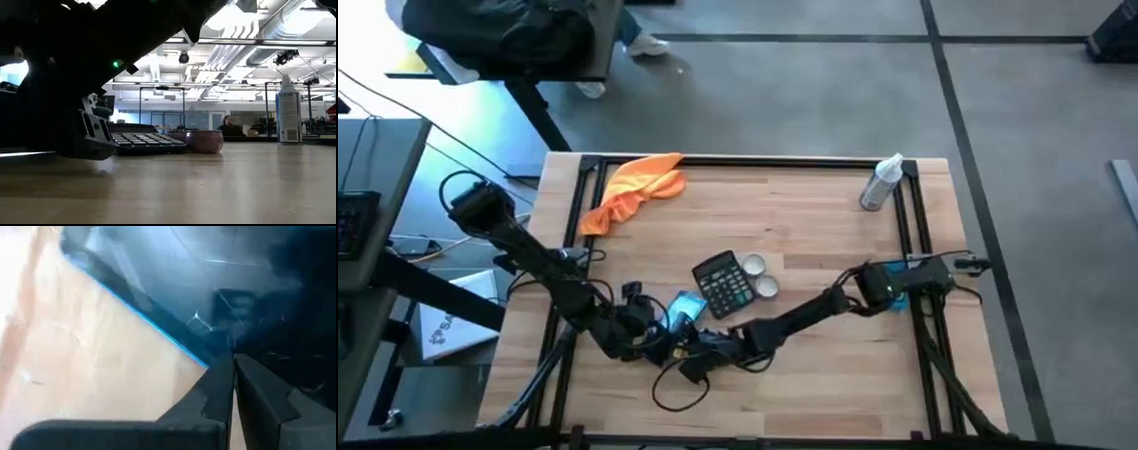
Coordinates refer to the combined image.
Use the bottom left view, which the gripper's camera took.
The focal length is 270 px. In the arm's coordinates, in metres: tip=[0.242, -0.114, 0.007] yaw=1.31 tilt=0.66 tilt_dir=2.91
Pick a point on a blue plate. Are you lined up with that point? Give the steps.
Blue plate: pixel (207, 346)
Spot straight below the gripper: (229, 373)
Error right in the picture ≈ -0.010 m
Error up in the picture ≈ 0.012 m
Picture right, in the arm's axes = (cos(yaw), sin(yaw)) = (cos(1.31), sin(1.31)) = (0.258, 0.966)
Picture up, in the arm's axes = (-sin(yaw), cos(yaw)) = (-0.966, 0.258)
Move = error right × picture right + error up × picture up = -0.010 × (0.258, 0.966) + 0.012 × (-0.966, 0.258) = (-0.014, -0.007) m
Target = tip + move = (0.242, -0.114) + (-0.014, -0.007) = (0.228, -0.121) m
Length of the move = √((-0.014)² + (-0.007)²) = 0.016 m
Lined up (within 0.02 m)? 0.016 < 0.02, so yes
